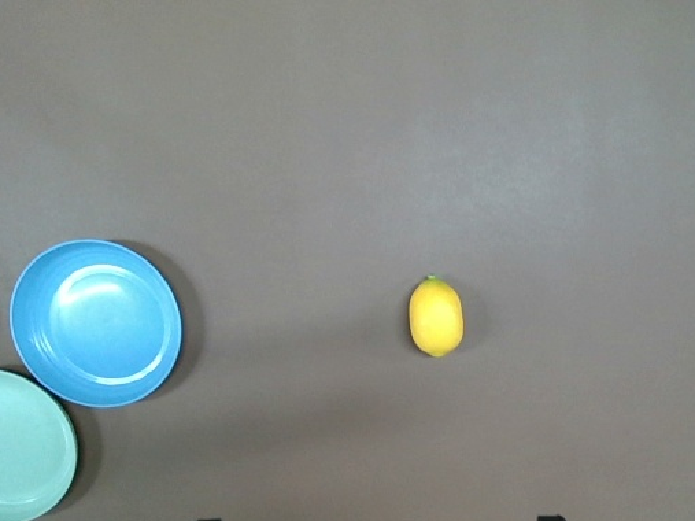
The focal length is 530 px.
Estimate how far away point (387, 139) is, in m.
0.600
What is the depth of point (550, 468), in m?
0.659
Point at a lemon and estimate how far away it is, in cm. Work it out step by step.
Pixel: (433, 307)
Endpoints: (435, 277), (435, 357)
Size in the image = 357 − 277 = 80 px
Real size ≈ 8.8 cm
Distance from the camera = focal length × real size / size in the image = 530 × 8.8 / 80 = 58.3 cm
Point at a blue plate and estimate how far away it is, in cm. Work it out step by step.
Pixel: (95, 321)
Endpoints: (11, 323), (180, 323)
Size in the image = 180 − 11 = 169 px
Real size ≈ 19.0 cm
Distance from the camera = focal length × real size / size in the image = 530 × 19.0 / 169 = 59.6 cm
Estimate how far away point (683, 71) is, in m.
0.587
